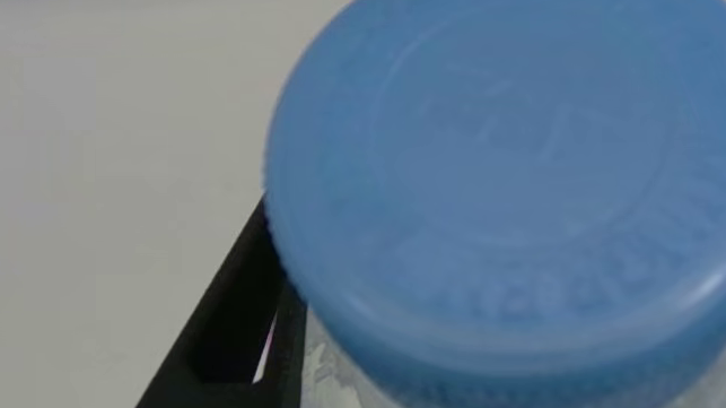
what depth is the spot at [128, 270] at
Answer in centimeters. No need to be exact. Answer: 33 cm from the camera.
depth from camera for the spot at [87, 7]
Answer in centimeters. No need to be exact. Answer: The camera is 45 cm from the spot at [87, 7].
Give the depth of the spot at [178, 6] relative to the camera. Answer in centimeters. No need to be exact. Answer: Roughly 43 cm from the viewpoint.
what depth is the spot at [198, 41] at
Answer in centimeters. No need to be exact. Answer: About 41 cm.
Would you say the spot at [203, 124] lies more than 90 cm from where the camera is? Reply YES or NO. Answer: NO.
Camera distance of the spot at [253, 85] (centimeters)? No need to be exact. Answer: Looks like 38 cm.
